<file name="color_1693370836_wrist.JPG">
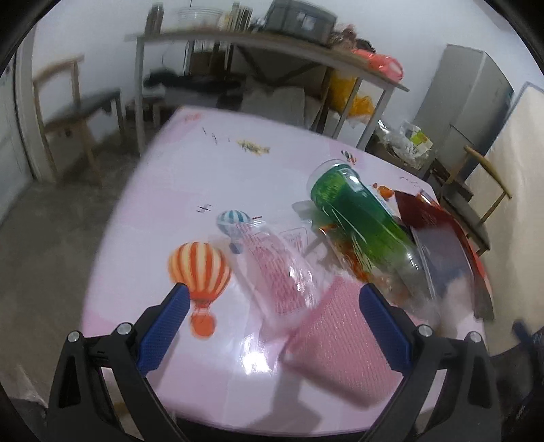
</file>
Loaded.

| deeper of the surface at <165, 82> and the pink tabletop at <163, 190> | The surface at <165, 82> |
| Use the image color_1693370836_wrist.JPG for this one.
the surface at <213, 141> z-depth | 362 mm |
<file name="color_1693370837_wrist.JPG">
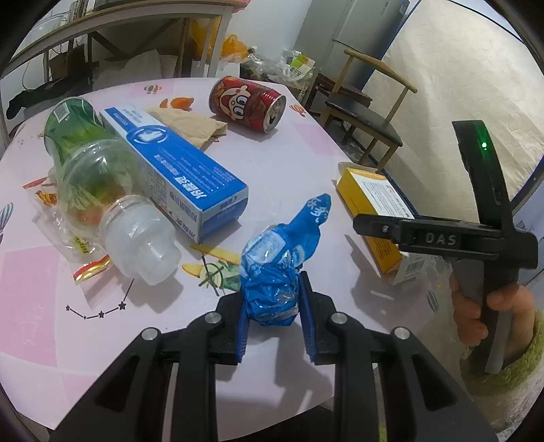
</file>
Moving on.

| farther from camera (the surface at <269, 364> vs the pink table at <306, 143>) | The pink table at <306, 143> |
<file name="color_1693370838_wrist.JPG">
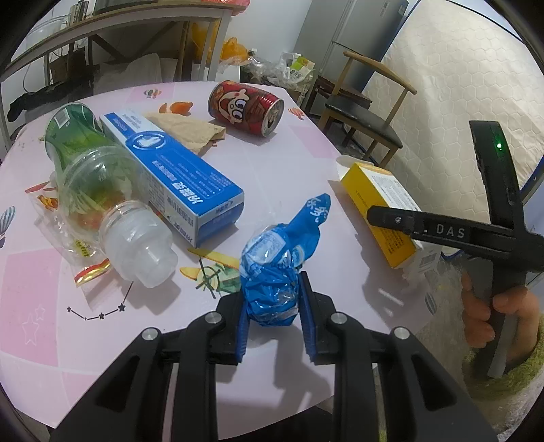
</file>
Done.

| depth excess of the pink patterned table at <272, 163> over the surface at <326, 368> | 126 mm |
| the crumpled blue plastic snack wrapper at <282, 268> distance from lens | 107 mm |
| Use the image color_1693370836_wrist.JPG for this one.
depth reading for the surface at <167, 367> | 123 mm |
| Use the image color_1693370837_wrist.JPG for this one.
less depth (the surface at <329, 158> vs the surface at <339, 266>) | The surface at <339, 266> |
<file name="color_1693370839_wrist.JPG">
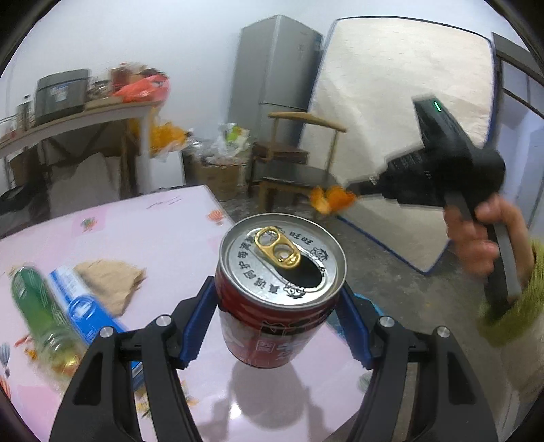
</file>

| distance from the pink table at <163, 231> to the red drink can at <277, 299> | 339 mm |
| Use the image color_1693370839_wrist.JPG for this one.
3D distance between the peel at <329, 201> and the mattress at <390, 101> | 1417 mm |
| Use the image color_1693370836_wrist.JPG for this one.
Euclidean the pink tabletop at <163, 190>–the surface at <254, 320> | 200 mm |
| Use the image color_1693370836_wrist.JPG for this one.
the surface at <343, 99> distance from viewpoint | 1353 mm |
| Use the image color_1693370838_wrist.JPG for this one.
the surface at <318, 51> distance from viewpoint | 1258 mm |
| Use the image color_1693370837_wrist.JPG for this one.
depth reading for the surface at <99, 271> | 97 mm |
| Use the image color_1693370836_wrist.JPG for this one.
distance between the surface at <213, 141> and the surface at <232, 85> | 894 mm |
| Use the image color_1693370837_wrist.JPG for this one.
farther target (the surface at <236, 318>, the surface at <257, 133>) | The surface at <257, 133> |
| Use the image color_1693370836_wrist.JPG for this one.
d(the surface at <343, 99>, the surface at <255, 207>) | 1581 mm |
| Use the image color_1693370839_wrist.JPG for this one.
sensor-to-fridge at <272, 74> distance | 1375 mm |
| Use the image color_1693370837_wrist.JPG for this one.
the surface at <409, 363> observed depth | 47 mm |
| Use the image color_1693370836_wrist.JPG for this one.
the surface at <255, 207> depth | 268 mm |
